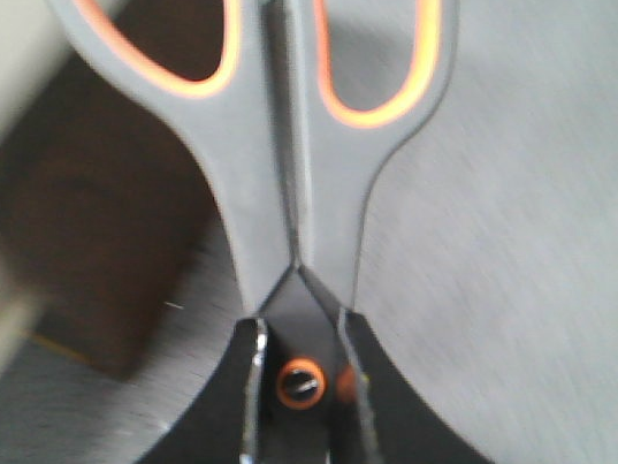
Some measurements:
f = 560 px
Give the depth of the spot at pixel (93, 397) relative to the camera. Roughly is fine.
35 centimeters.

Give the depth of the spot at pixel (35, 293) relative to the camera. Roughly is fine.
23 centimeters.

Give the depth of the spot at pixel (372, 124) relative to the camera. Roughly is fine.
9 centimeters.

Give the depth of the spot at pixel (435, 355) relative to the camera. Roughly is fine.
37 centimeters.

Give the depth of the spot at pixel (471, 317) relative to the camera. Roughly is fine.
39 centimeters.

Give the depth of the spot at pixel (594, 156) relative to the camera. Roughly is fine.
46 centimeters.

